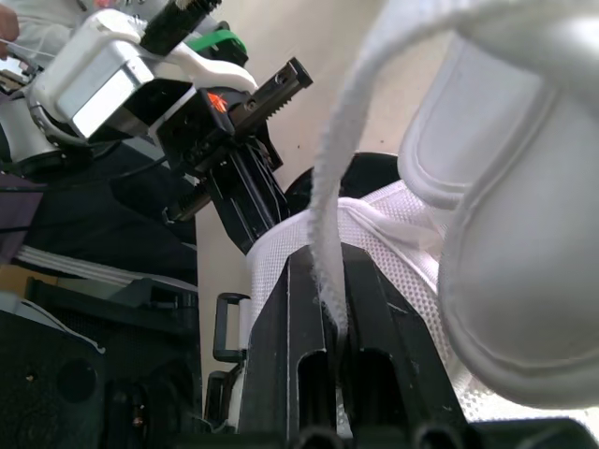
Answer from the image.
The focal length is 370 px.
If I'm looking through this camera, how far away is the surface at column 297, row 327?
about 6.3 cm
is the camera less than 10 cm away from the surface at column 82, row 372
no
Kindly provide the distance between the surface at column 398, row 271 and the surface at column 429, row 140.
about 3.8 cm
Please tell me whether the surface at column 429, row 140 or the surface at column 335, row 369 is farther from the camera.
the surface at column 429, row 140
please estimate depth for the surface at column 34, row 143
about 27.9 cm
